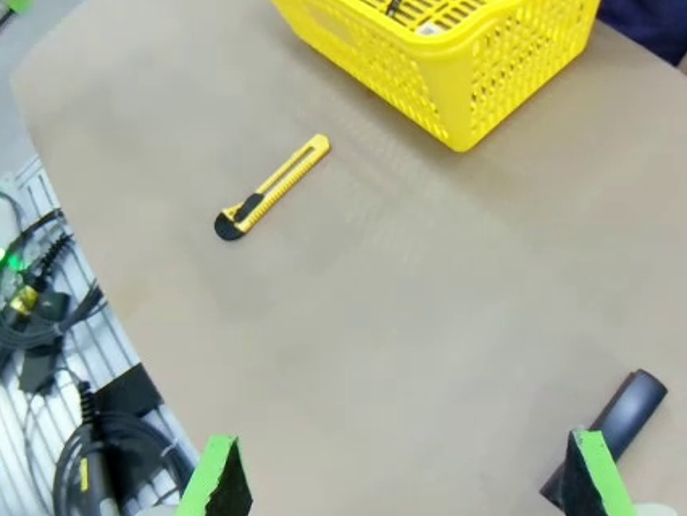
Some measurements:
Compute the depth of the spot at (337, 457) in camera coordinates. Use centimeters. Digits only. 46
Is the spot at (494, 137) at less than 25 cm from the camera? Nope
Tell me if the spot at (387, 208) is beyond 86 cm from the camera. Nope
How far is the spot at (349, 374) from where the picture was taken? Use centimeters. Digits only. 49
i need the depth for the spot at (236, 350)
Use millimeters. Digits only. 526
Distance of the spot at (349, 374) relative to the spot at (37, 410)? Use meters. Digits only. 0.52
